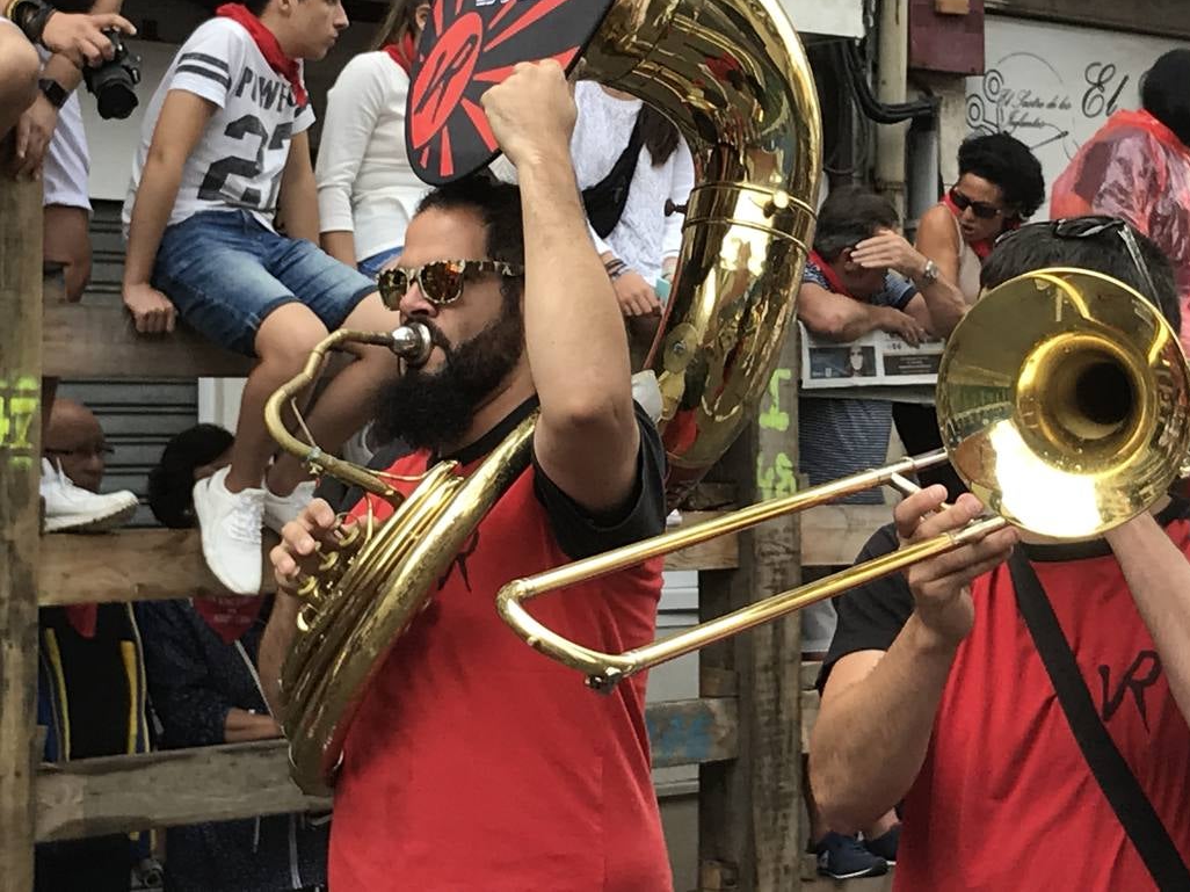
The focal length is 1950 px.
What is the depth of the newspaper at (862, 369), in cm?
540.6
